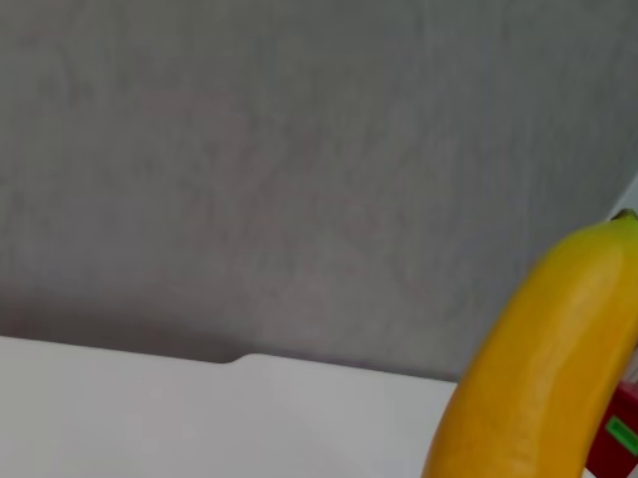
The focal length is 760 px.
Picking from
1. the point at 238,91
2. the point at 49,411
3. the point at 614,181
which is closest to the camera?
the point at 49,411

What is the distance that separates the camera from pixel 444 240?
0.707 meters

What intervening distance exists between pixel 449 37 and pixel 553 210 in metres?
0.254

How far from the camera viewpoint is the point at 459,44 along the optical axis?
23.14 inches

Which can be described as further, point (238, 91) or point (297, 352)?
point (297, 352)

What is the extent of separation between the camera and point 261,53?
521mm

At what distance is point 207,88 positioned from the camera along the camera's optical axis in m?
0.522

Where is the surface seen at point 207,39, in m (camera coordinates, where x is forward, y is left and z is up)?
(0.498, 0.072, 0.129)

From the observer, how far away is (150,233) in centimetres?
56.7

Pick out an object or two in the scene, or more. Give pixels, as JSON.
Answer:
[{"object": "banana", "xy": [536, 396]}]

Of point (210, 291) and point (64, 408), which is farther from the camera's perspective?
point (210, 291)

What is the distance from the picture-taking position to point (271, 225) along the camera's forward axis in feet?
2.012

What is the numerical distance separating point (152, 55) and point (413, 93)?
20.7cm

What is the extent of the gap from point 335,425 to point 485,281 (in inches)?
10.32

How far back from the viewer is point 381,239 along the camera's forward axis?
2.203 feet

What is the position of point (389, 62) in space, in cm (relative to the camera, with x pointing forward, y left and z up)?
(56.8, -5.1, 12.9)

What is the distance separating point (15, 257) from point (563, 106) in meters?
0.464

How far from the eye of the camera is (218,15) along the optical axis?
19.39 inches
